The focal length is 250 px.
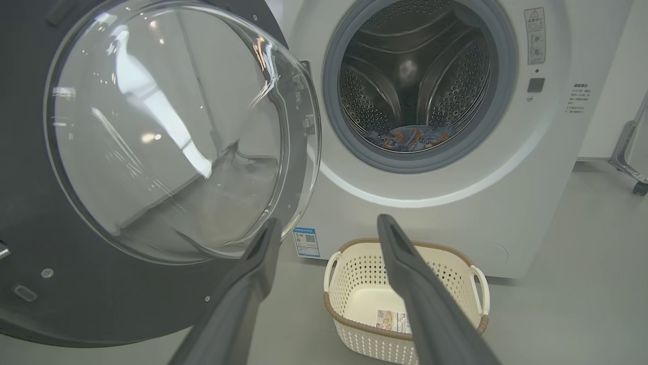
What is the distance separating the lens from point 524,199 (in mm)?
479

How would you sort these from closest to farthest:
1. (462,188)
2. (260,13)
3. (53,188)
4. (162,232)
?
(53,188)
(162,232)
(260,13)
(462,188)

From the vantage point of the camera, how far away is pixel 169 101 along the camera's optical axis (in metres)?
0.232

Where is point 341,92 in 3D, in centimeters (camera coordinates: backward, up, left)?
(-49.8, 20.8, -3.3)

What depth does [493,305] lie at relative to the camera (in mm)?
560

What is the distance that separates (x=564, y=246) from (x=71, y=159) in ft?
3.387

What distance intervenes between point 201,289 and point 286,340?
0.332 meters

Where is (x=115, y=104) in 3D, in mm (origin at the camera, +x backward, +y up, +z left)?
(-194, 74, 171)

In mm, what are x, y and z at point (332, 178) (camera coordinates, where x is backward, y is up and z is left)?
(-574, 38, -18)

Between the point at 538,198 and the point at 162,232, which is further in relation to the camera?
the point at 538,198

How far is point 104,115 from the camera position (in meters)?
0.189

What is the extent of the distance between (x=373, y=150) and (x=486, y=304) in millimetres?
351

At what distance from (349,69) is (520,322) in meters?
0.651

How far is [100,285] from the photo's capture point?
0.672 ft

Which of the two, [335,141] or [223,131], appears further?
[335,141]

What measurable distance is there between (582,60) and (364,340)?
1.868 feet

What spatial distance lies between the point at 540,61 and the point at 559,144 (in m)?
0.145

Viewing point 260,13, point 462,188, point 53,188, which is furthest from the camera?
point 462,188

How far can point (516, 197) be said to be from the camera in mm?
481

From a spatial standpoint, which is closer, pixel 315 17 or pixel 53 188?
pixel 53 188

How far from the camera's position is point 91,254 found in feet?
0.644

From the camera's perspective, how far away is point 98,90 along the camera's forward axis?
0.601 feet

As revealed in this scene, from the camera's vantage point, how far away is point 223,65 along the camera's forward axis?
27.8cm
